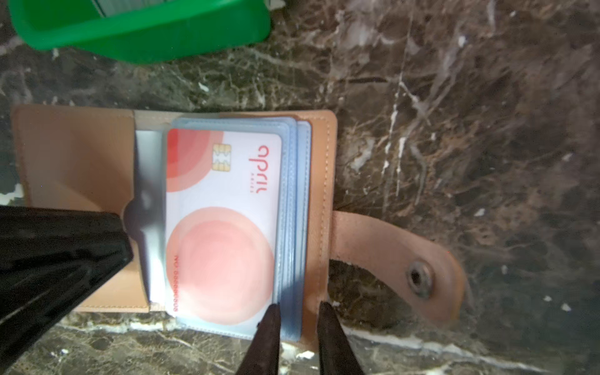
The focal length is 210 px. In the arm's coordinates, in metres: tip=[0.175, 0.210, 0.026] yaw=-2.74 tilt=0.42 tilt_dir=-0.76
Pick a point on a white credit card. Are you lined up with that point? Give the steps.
White credit card: at (223, 167)
Where the gripper would land: (298, 313)
Gap right in the image ~ -0.030 m
Gap up in the image ~ 0.060 m
Image right, in the arm's axes = (cos(yaw), sin(yaw)) = (cos(-2.74), sin(-2.74)) = (-0.920, -0.391)
Image up, in the arm's axes = (-sin(yaw), cos(yaw)) = (0.391, -0.920)
Move = gap right * image right + gap up * image up = -0.030 * (-0.920, -0.391) + 0.060 * (0.391, -0.920) = (0.051, -0.043) m
Target = tip + move = (0.175, 0.210) + (0.051, -0.043) = (0.226, 0.167) m
Distance to move = sqrt(0.051**2 + (-0.043)**2) = 0.067 m
Lined up (within 0.02 m)? 0.067 >= 0.02, so no
